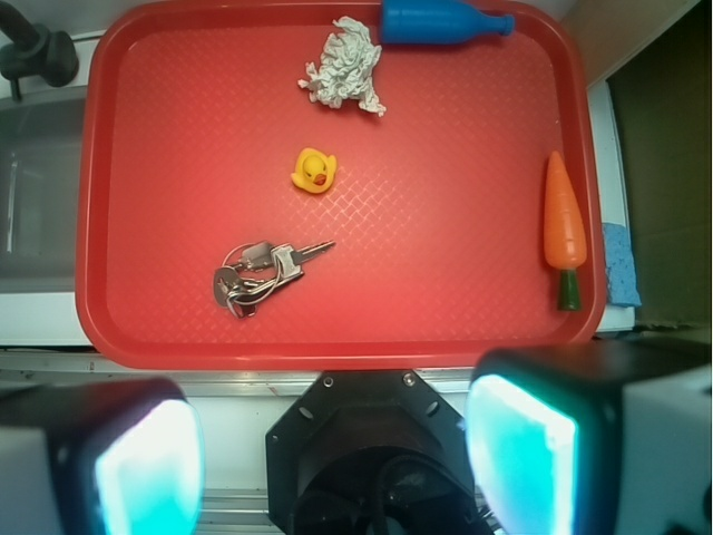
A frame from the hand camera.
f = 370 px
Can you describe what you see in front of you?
A red tray holds a blue bottle, a crumpled white piece of material, a small yellow toy duck, a set of keys and a toy carrot, with a gripper's dark fingers at the bottom of the view.
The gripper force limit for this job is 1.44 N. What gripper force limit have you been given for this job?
The gripper force limit is 1.44 N.
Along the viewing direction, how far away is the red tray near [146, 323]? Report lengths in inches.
11.0 inches
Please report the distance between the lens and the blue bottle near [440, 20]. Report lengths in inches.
11.0 inches
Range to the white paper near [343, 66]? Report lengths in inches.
10.3 inches
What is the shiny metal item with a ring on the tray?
It is a bunch of keys on a key ring.
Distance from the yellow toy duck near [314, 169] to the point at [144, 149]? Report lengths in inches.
5.6 inches
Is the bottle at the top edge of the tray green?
No, the bottle is blue.
